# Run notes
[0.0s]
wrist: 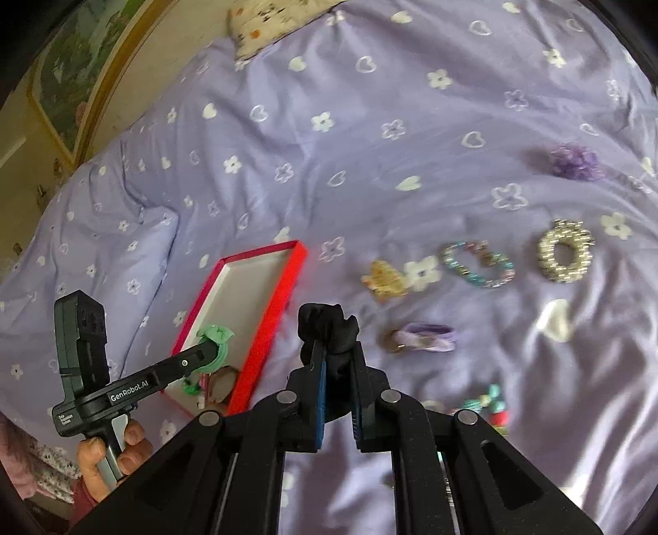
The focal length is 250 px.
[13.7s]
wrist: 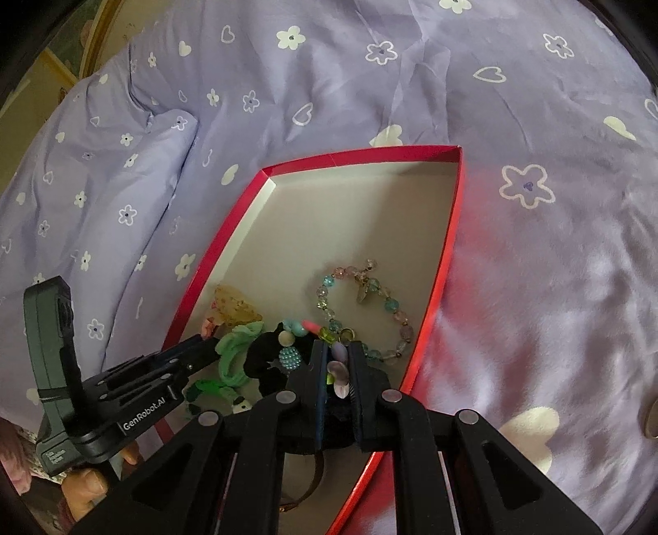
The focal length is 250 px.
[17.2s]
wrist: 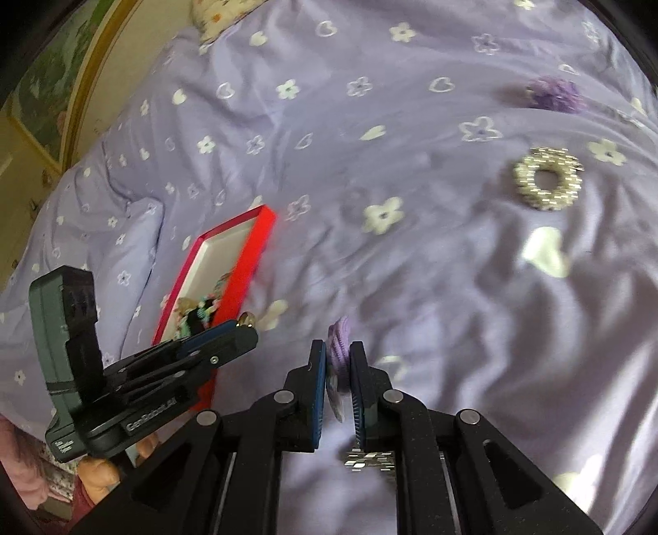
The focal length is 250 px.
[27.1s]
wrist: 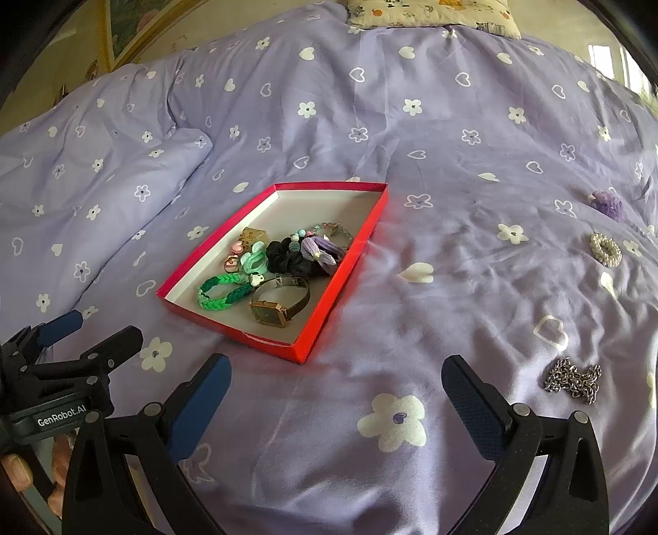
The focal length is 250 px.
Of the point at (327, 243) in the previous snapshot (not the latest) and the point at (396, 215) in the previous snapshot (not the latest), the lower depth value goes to the point at (396, 215) in the previous snapshot (not the latest).
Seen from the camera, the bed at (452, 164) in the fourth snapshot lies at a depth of 38 centimetres.
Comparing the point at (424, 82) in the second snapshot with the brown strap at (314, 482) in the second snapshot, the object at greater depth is the point at (424, 82) in the second snapshot.
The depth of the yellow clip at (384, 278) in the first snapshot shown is 24 centimetres.
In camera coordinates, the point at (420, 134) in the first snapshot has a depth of 37 centimetres.
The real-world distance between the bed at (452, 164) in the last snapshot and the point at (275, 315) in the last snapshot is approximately 39 centimetres.
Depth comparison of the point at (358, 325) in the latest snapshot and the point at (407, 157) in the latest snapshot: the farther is the point at (407, 157) in the latest snapshot.
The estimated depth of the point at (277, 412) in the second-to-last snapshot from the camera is 7 centimetres.
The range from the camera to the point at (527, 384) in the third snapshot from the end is 9 centimetres.
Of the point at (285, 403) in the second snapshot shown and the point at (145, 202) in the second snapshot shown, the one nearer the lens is the point at (285, 403) in the second snapshot shown.
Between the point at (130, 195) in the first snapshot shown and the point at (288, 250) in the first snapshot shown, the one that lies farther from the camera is the point at (130, 195) in the first snapshot shown.
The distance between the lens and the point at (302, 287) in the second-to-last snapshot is 24 centimetres.
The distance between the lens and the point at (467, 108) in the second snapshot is 17 centimetres.
